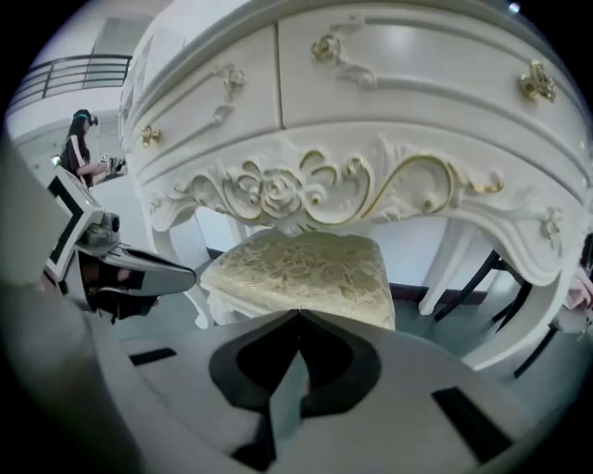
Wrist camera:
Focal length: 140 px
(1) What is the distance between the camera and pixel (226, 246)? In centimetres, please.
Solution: 88.2cm.
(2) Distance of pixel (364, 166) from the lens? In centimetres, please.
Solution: 7.9cm.
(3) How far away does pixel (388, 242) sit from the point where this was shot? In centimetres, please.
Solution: 51.6cm.
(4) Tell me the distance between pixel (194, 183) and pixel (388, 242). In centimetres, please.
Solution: 62.7cm.
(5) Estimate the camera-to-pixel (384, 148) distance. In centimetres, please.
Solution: 7.0cm.
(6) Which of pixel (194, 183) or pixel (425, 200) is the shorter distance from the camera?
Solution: Pixel (425, 200).
